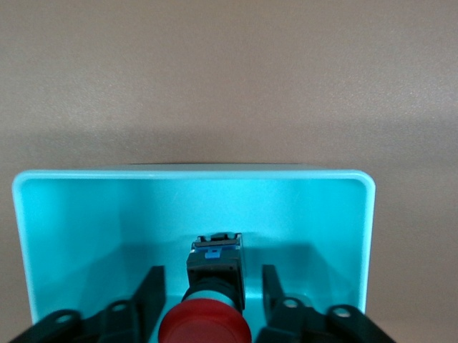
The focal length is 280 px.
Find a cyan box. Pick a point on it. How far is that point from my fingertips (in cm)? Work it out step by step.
Where the fingertips would meet: at (213, 279), depth ~ 16.4 cm
Cyan box: at (193, 174), depth ~ 11.1 cm
Forward = object depth - fingertip depth = 11.1 - 16.4 = -5.3 cm
Right of the fingertips ~ -0.5 cm
Down from the fingertips ~ -6.2 cm
Total distance = sqrt(forward**2 + right**2 + down**2) = sqrt((-5.3)**2 + (-0.5)**2 + (-6.2)**2) = 8.2 cm
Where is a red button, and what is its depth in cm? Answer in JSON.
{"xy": [212, 314], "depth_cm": 10.6}
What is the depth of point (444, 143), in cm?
16.6
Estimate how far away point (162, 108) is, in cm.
17.2
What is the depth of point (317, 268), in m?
0.171
